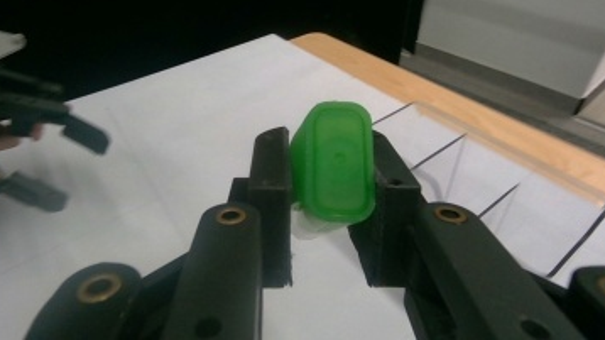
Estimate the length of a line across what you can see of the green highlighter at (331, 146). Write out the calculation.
Real size ~ 2.8 cm
Edges: (329, 102), (335, 221)
Size in the image = sqrt((335 - 329)**2 + (221 - 102)**2) = 119 px
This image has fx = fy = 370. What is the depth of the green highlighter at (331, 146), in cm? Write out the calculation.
Depth = focal length * real size / size in the image = 370 * 2.8 / 119 = 8.7 cm
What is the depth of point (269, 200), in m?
0.075
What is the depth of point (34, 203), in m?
0.260
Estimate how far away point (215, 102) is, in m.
0.475
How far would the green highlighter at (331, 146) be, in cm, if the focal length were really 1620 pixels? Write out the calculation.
Depth = focal length * real size / size in the image = 1620 * 2.8 / 119 = 38.1 cm
